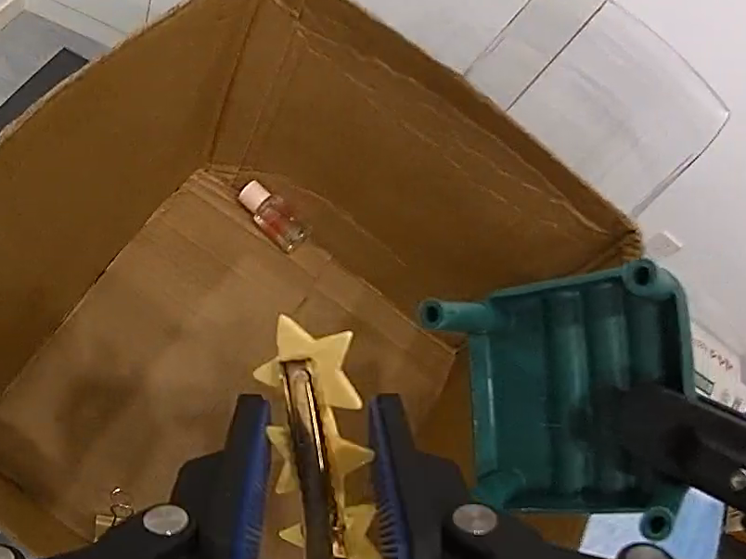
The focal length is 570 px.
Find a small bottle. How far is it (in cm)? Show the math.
Position in the image: (287, 231)
Edges: (244, 186), (301, 243)
Span in pixels = sqrt((301 - 244)**2 + (243 - 186)**2) = 81 px
Physical span ~ 6.2 cm
Depth = focal length * physical span / span in pixels = 570 * 6.2 / 81 = 43.6 cm
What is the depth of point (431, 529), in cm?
7.7
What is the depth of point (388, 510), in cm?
8.4
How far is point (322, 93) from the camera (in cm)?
34.4
